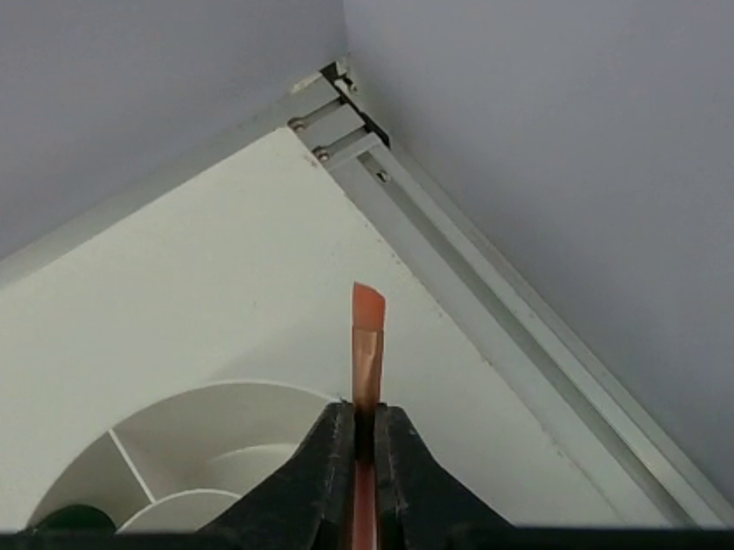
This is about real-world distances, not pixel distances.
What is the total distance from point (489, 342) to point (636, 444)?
85mm

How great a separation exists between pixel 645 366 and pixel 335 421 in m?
0.246

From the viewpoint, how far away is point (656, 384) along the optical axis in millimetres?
331

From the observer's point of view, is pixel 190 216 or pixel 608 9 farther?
pixel 190 216

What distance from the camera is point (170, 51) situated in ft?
1.263

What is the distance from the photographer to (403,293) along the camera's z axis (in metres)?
0.355

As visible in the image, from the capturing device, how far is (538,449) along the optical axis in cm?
30.8

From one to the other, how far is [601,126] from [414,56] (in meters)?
0.138

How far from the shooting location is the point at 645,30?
0.768 feet

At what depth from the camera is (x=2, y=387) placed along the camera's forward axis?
349 mm

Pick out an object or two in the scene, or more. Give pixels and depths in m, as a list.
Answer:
- white round bowl (186, 433): 0.247 m
- dark green disc (74, 519): 0.227 m
- thin orange stick (365, 337): 0.143 m
- table (247, 275): 0.369 m

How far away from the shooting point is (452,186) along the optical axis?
1.351 feet

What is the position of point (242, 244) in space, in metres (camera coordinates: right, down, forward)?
(-0.068, -0.016, 0.380)

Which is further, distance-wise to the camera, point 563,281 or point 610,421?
point 563,281

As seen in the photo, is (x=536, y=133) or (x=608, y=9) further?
(x=536, y=133)

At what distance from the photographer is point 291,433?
0.876 feet

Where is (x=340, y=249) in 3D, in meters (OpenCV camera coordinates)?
(-0.014, -0.013, 0.372)

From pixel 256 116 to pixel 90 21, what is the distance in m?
0.122
